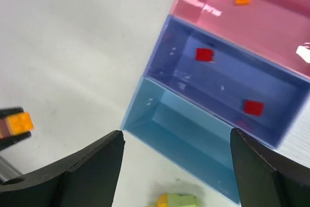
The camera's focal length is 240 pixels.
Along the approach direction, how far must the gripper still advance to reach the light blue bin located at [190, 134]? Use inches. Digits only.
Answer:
4.1
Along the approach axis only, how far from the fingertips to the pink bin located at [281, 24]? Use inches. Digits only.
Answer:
6.8
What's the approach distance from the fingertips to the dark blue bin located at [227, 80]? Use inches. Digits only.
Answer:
5.7
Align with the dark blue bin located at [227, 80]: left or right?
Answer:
right
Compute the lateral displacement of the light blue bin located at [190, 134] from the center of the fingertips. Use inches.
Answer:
right: 0.5
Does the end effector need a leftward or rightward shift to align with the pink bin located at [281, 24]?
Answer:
right
